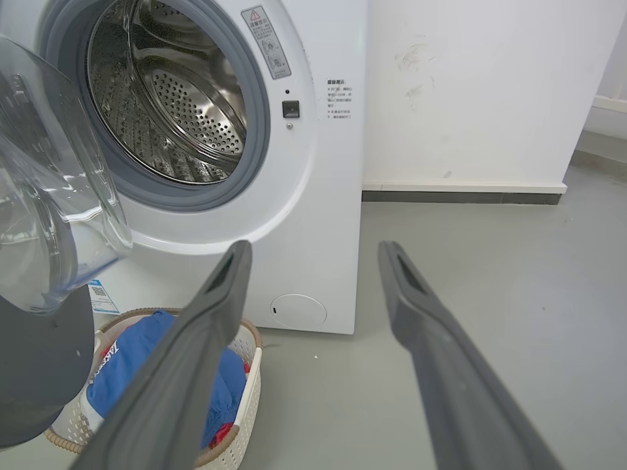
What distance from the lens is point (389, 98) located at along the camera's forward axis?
951mm

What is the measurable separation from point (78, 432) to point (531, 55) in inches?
50.38

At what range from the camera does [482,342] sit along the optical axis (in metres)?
0.68

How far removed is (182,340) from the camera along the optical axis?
2.89 inches

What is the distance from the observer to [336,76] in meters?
0.38

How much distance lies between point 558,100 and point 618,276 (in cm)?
50.4

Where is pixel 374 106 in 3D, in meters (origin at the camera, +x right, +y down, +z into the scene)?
(0.180, -0.387, 0.967)

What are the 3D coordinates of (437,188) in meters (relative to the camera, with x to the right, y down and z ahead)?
(0.411, -0.157, 1.086)

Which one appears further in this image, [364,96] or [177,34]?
[177,34]

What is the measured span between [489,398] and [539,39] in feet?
3.56

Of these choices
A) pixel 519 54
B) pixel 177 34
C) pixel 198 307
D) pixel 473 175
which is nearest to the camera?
pixel 198 307

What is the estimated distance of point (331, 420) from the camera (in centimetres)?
57.3

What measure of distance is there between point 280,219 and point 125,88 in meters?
0.58

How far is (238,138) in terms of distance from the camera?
84.7cm

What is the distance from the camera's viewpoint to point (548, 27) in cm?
80.5

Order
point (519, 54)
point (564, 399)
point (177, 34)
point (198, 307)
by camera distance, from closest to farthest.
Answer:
1. point (198, 307)
2. point (564, 399)
3. point (177, 34)
4. point (519, 54)

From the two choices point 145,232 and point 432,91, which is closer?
point 145,232

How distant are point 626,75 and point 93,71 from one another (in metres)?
1.76

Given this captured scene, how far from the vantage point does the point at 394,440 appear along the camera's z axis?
0.54 meters

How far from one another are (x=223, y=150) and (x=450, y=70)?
66.5 centimetres

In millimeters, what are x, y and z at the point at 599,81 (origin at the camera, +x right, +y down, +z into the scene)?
(780, -419, 857)

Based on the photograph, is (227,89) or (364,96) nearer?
(364,96)

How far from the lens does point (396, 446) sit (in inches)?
21.03
